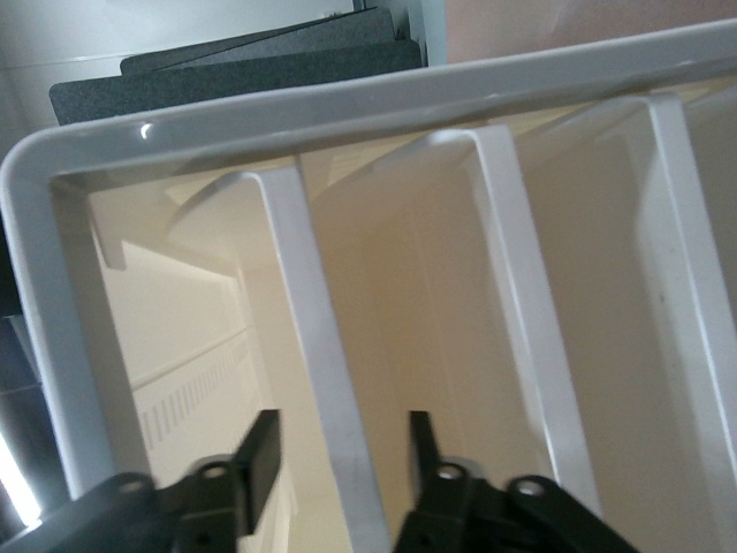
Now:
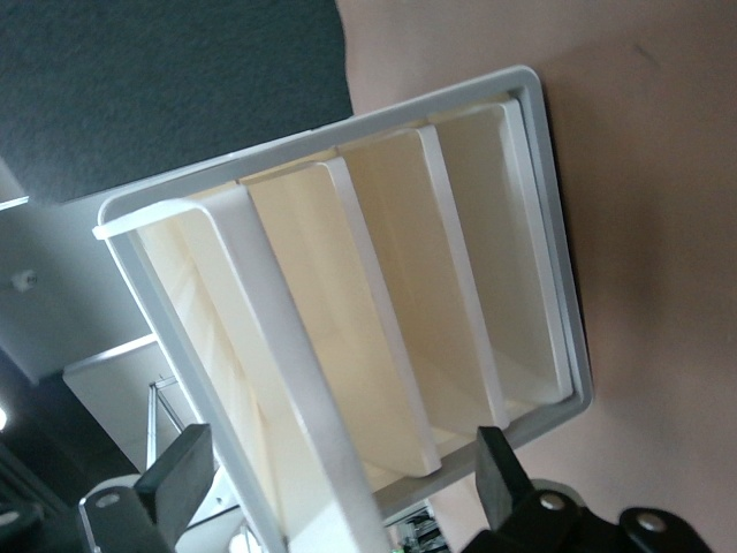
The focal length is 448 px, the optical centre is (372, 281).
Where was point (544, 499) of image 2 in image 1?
on the gripper
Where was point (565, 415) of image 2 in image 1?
out of view
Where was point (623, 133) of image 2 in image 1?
out of view
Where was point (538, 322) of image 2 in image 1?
out of view
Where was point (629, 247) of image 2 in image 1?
out of view
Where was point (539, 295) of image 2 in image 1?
out of view
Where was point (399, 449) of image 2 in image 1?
out of view
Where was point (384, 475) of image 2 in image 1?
out of view
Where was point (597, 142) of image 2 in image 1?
out of view
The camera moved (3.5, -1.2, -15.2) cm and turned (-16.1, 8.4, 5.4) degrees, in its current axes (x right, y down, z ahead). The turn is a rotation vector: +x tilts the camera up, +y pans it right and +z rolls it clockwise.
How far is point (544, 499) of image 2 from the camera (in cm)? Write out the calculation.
Match in image 1: it moves with the camera, so can't triangulate
Depth ≈ 10.6 cm
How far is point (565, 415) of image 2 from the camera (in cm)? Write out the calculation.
Match in image 1: out of view, so can't triangulate
Depth ≈ 38.0 cm
